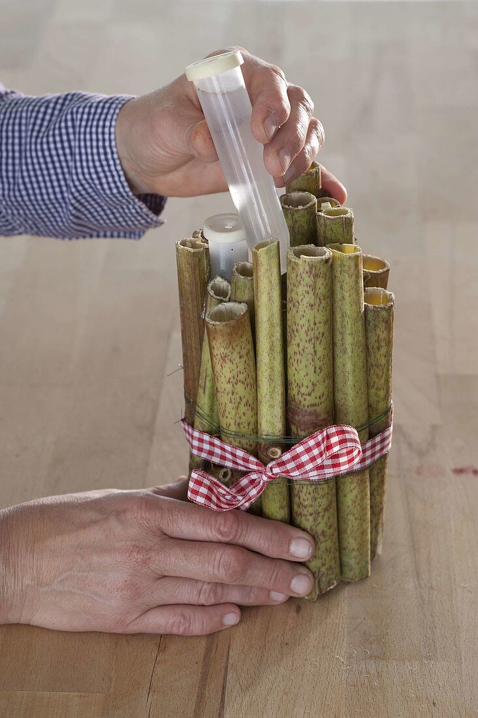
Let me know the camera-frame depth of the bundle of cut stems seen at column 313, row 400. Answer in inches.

about 27.9 in

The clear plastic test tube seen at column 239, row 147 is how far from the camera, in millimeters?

about 716 mm

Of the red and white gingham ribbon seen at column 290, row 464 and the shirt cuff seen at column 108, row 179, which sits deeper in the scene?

the shirt cuff

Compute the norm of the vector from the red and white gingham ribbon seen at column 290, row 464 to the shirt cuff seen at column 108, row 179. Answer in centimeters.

about 29.8 cm

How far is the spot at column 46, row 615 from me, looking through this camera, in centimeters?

about 74.3 cm

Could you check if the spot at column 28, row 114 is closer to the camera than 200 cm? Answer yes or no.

yes

